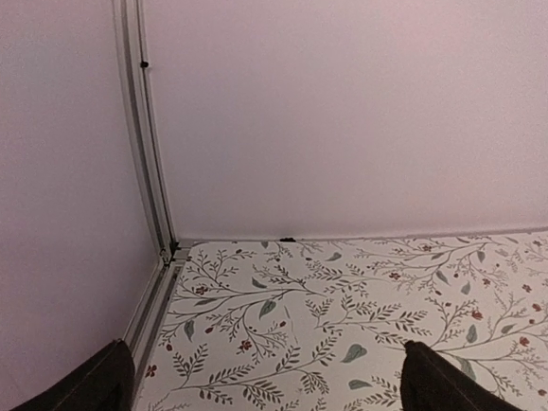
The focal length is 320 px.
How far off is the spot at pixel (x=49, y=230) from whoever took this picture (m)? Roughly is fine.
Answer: 0.25
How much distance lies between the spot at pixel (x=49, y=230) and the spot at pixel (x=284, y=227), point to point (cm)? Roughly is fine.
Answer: 35
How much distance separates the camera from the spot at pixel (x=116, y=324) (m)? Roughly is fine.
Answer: 0.36
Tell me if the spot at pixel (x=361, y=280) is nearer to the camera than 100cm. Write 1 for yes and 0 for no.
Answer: 1
